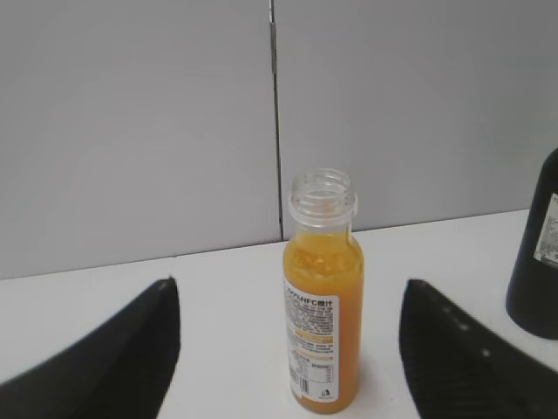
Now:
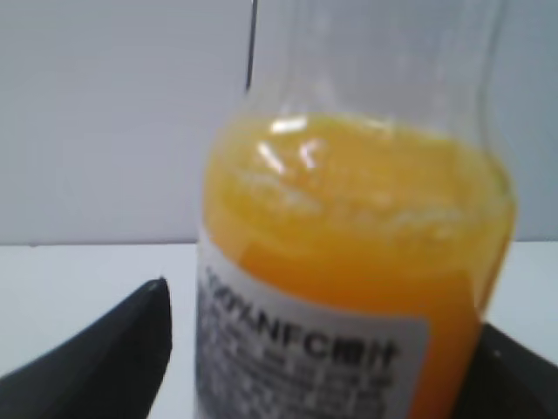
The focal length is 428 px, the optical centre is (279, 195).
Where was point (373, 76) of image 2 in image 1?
[351, 140]
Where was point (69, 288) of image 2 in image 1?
[204, 279]
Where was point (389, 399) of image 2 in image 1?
[333, 312]
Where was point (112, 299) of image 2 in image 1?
[227, 282]
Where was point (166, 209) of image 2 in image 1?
[242, 228]
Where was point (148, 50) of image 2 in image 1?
[225, 151]
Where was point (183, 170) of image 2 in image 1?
[249, 206]
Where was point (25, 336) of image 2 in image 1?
[194, 305]
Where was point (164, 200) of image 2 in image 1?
[240, 223]
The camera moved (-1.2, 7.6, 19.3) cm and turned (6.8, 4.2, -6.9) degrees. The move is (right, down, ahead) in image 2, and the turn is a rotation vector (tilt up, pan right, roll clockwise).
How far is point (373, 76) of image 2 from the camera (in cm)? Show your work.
Same point in image 1: (351, 140)
Lens distortion: small
Without the rotation = (351, 140) rotated by (-6.8, -4.2, 6.9) degrees = (322, 198)
Parallax in y = 198 - 76 = 122 px
Pixels from centre = 198 - 195 = 3 px
Depth = (focal length * move down - pixels from centre * move ahead) / parallax = (428 * 7.6 - 3 * 19.3) / 122 = (3252.8 - 57.9) / 122 = 3194.9 / 122 = 26.2 cm
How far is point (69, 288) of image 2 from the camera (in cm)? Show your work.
Same point in image 1: (204, 279)
Lens distortion: small
Without the rotation = (204, 279) rotated by (-6.8, -4.2, 6.9) degrees = (155, 323)
Parallax in x = 155 - 69 = 86 px
Pixels from centre = 155 - 279 = -124 px
Depth = (focal length * move right - pixels from centre * move ahead) / parallax = (428 * (-1.2) - (-124) * 19.3) / 86 = (-513.6 - (-2393.2)) / 86 = 1879.6 / 86 = 21.9 cm
